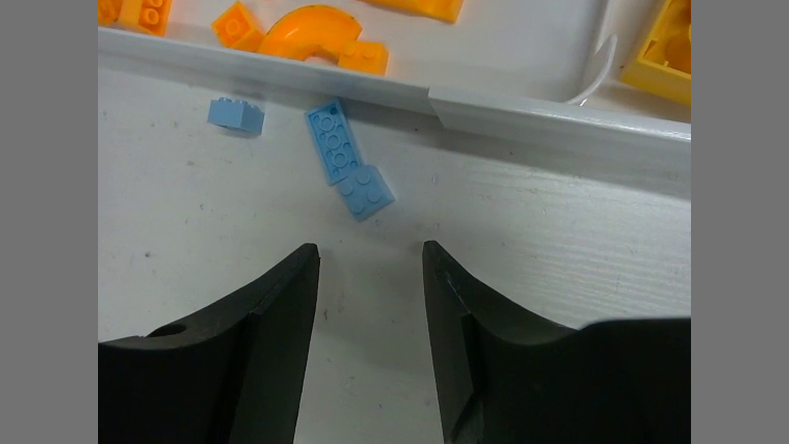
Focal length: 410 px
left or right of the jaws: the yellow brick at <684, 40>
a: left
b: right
b
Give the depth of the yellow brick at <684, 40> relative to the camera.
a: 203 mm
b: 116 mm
b
